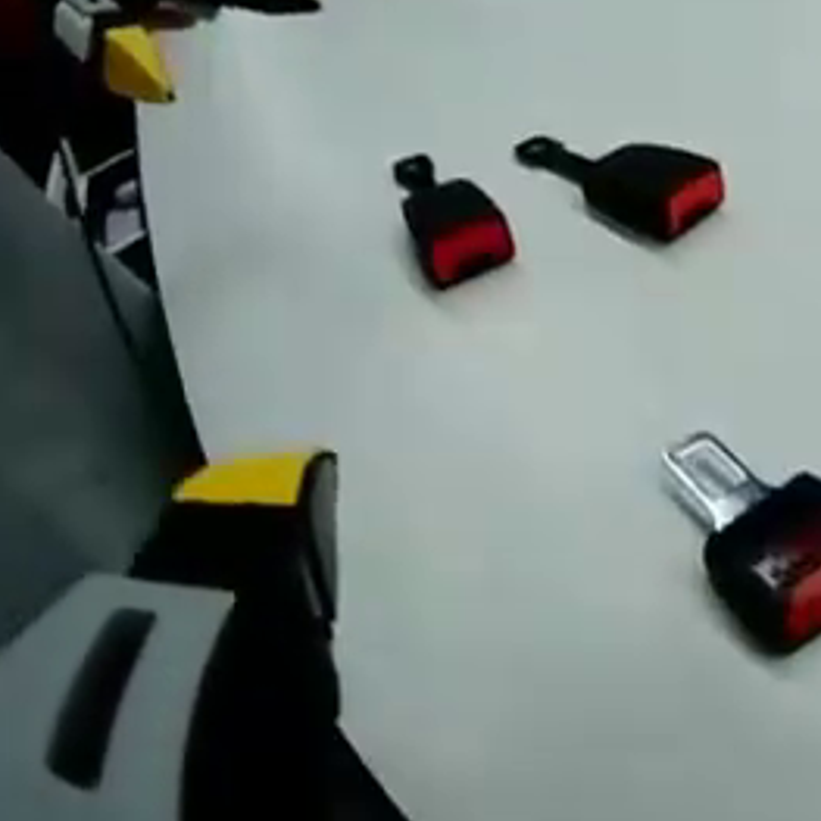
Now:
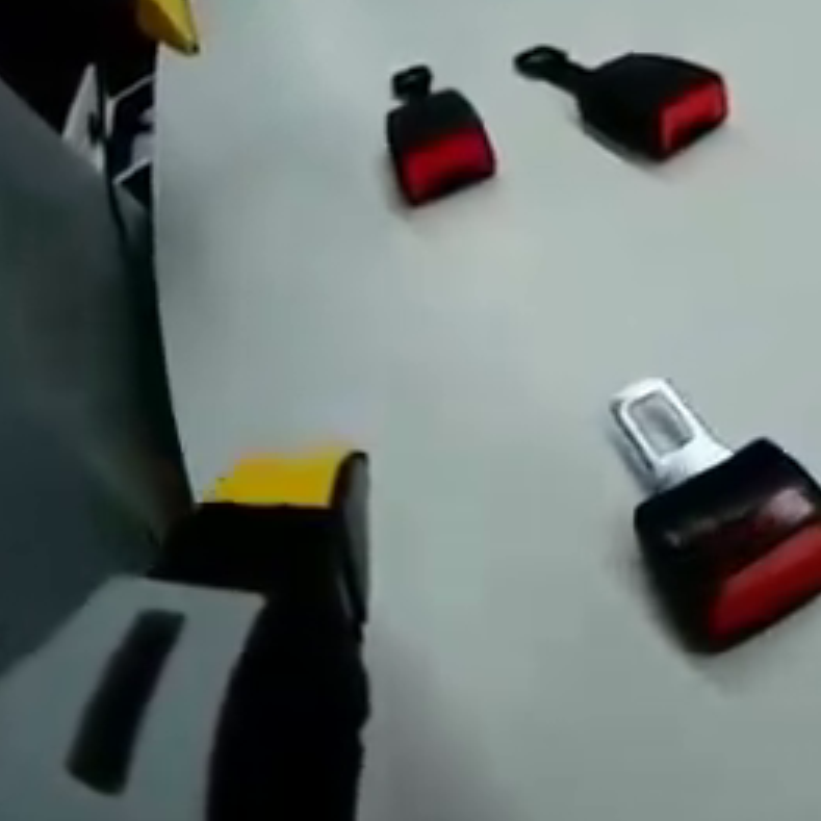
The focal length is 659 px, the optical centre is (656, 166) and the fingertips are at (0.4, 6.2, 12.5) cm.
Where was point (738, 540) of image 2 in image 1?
[797, 556]
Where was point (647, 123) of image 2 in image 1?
[656, 209]
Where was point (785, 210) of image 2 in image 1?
[785, 281]
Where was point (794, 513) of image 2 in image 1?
out of view
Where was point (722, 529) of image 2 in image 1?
[781, 548]
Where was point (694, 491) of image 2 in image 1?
[751, 521]
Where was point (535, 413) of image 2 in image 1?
[586, 468]
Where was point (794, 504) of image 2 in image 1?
out of view
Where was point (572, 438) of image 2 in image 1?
[624, 487]
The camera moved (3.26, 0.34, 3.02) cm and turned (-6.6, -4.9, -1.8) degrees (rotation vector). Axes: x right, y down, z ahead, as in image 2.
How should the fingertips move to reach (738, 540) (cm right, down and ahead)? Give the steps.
Match in image 1: (797, 556)
Lens distortion: too large to triangulate
Depth by eye ≈ 14.4 cm
Right of the camera ≈ 2.0 cm
Down from the camera ≈ 9.3 cm
Offset = (right, down, depth) − fingertips = (2.0, 9.3, 14.4) − (0.4, 6.2, 12.5) = (1.6, 3.1, 1.9) cm
Is that point where the fingertips would close? no
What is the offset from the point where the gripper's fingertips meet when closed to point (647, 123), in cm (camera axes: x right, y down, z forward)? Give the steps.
Match in image 1: (656, 209)
Lens distortion: small
Without the rotation = (656, 209) rotated by (6.6, 4.9, 1.8) degrees = (712, 134)
Parallax in x = 712 − 647 = 65 px
Pixels from centre = 712 − 656 = 56 px
Depth = (focal length × move right − pixels from centre × move ahead) ÷ parallax = (659 × 3.26 − 56 × 3.02) ÷ 65 = (2148.34 − 169.12) ÷ 65 = 1979.22 ÷ 65 = 30.4 cm
Right of the camera = (x − centre x) × depth ÷ focal length = (647 − 656) × 30.4 ÷ 659 = -0.4 cm
Down from the camera = (y − centre y) × depth ÷ focal length = (123 − 166) × 30.4 ÷ 659 = -2.0 cm
Offset = (right, down, depth) − fingertips = (-0.4, -2.0, 30.4) − (0.4, 6.2, 12.5) = (-0.8, -8.2, 17.9) cm
Is that point where the fingertips would close? no
